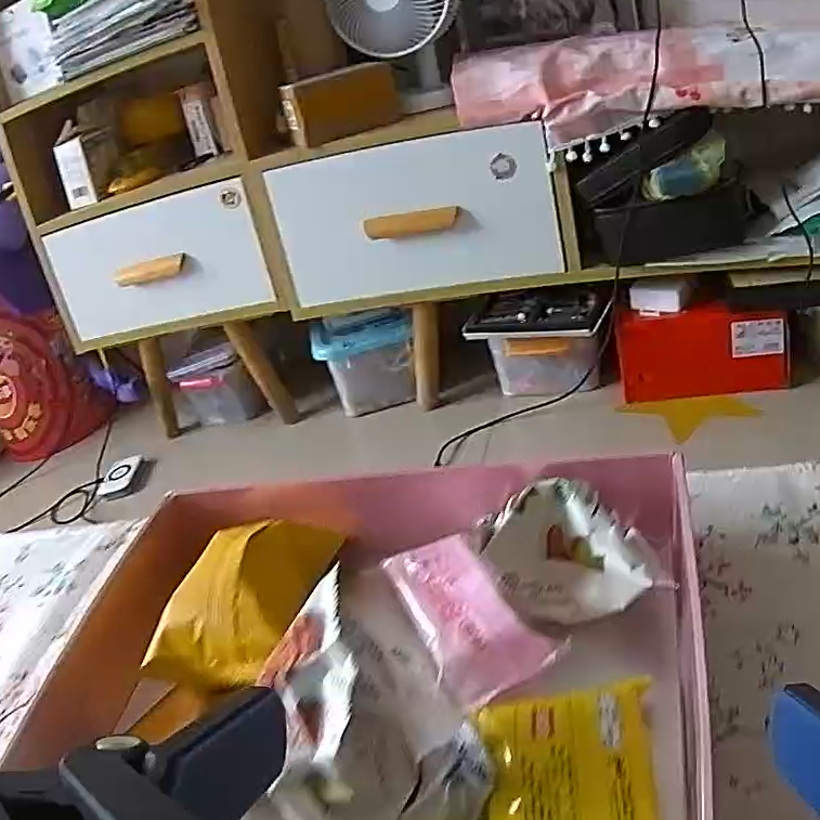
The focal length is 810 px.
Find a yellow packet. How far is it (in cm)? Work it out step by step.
Position in the image: (573, 794)
Opposite edges: (496, 779), (653, 774)
Apparent size = sqrt((653 - 496)^2 + (779 - 774)^2) = 157 px
Actual size: about 5.0 cm
Depth = focal length * actual size / apparent size = 810 * 5.0 / 157 = 25.8 cm
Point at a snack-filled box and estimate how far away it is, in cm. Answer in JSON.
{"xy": [386, 516], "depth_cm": 37.4}
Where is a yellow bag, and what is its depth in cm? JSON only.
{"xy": [254, 574], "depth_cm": 31.2}
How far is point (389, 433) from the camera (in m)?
1.14
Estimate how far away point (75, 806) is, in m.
0.07
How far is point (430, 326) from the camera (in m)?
1.09
